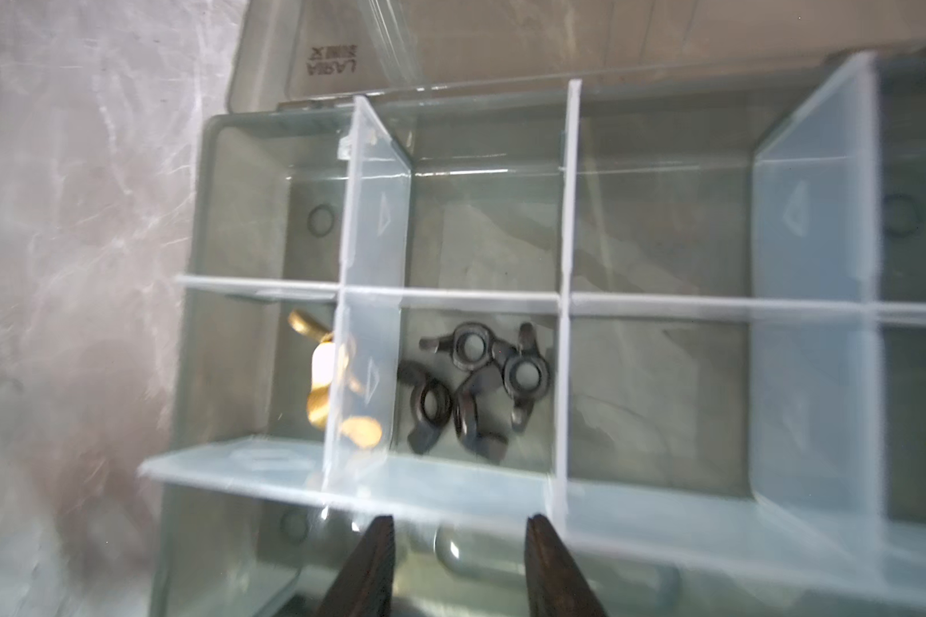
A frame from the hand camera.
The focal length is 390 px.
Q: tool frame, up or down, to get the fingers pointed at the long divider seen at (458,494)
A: down
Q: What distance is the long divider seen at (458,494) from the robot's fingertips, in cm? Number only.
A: 3.7
